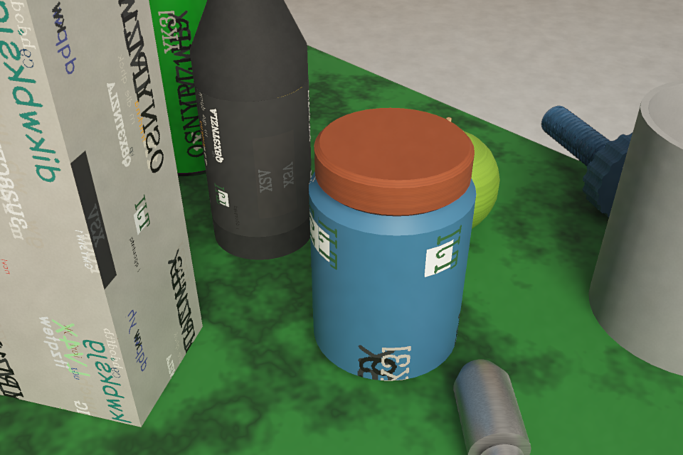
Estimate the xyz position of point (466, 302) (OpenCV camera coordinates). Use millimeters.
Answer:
(61, 36, 331)

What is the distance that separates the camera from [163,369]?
28.2 centimetres

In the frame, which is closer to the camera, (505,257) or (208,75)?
(208,75)

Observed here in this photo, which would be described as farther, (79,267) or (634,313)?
(634,313)

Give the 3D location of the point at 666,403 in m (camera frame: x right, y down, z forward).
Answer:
(0.134, 0.072, 0.281)

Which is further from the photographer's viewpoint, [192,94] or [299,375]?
[192,94]

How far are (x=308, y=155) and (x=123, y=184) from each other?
0.130 meters

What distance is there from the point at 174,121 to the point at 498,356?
227mm

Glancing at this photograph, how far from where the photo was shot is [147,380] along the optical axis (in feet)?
0.886

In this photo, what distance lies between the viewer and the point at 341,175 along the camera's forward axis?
23.7 cm

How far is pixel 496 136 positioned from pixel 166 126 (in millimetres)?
277

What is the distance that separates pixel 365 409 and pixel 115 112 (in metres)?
0.150

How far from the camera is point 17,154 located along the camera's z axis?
20.4 cm

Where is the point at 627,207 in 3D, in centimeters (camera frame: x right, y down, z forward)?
(12.0, -0.8, 28.6)

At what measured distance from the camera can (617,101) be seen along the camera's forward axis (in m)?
2.255

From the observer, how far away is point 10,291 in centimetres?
24.2

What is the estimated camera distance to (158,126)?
0.248m

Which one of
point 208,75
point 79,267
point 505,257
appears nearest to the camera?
point 79,267

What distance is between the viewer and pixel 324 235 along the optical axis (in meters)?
0.256

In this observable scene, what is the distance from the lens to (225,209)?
0.345m

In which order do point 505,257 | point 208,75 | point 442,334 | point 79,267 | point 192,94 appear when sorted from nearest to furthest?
1. point 79,267
2. point 442,334
3. point 208,75
4. point 505,257
5. point 192,94

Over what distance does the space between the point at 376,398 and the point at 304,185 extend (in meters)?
0.118

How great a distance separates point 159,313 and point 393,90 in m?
0.315
